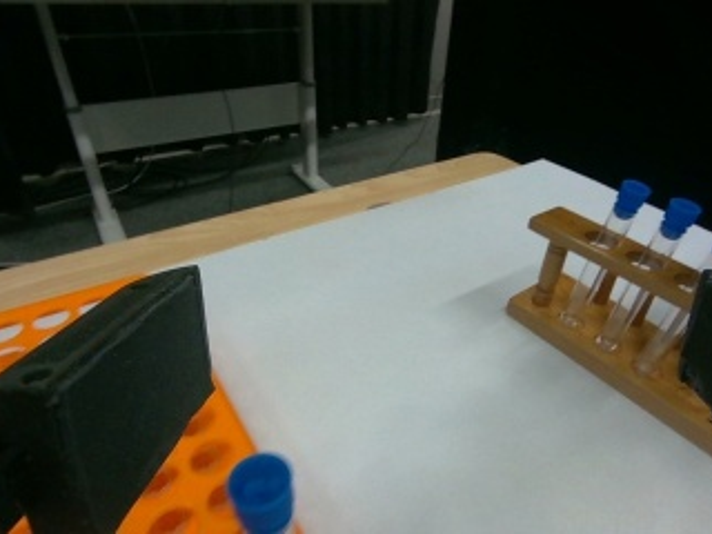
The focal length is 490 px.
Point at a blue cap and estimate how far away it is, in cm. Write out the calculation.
Pixel: (259, 479)
Edge pixels: (230, 493), (292, 493)
Size in pixels = 292 - 230 = 62 px
Physical size ≈ 1.6 cm
Depth = focal length × physical size / size in pixels = 490 × 1.6 / 62 = 12.6 cm
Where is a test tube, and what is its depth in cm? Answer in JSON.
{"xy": [635, 192], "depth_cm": 28.3}
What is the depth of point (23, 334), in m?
0.260
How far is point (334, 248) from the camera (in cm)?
43.9
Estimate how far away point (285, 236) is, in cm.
45.0
